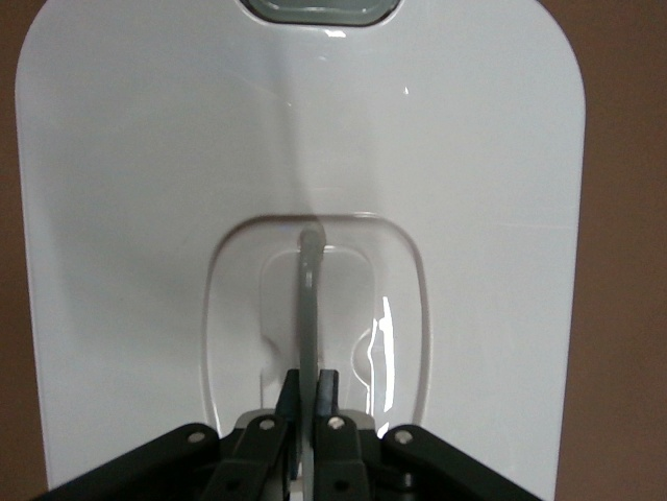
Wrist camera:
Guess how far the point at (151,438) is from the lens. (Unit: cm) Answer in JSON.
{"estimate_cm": 20.5}
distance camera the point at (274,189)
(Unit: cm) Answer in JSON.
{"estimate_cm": 20.6}
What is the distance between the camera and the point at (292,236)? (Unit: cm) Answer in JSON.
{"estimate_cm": 21.0}
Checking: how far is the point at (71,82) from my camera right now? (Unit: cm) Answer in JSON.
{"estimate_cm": 18.0}
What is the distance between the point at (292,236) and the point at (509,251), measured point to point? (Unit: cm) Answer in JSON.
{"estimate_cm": 12.1}
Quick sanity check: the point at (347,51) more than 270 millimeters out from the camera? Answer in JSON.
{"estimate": false}
